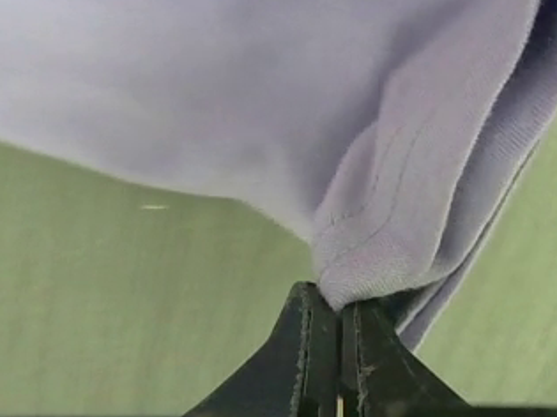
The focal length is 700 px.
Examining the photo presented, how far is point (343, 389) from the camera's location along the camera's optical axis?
9.1cm

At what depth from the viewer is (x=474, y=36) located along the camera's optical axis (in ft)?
0.520

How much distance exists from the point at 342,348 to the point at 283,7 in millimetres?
105

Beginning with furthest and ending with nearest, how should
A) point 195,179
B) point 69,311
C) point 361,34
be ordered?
point 69,311 > point 195,179 > point 361,34

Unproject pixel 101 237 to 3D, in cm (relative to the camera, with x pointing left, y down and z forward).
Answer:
(5.2, 0.9, 21.5)

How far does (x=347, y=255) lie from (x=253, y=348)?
96 millimetres

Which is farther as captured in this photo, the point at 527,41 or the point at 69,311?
the point at 69,311

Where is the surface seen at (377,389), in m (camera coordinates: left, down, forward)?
(-0.013, 0.023, 0.086)

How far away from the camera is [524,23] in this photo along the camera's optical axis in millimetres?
149

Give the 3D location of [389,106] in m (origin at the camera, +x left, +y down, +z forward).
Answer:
(-0.028, -0.026, 0.174)

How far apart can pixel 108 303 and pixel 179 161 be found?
5.6cm

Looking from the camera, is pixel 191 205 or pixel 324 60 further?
pixel 191 205

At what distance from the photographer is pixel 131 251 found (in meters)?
0.216

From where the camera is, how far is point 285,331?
0.366 ft

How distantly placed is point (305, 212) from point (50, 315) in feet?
0.304

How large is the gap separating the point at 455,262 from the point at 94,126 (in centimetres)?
11.2

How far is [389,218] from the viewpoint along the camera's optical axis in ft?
0.463

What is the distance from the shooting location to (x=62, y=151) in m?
0.204

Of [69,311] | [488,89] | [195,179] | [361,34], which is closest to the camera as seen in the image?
[488,89]

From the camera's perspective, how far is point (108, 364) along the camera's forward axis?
23.4 cm

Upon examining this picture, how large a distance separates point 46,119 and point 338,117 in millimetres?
81

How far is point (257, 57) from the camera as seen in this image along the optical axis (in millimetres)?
184

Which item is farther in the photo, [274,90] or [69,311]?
[69,311]
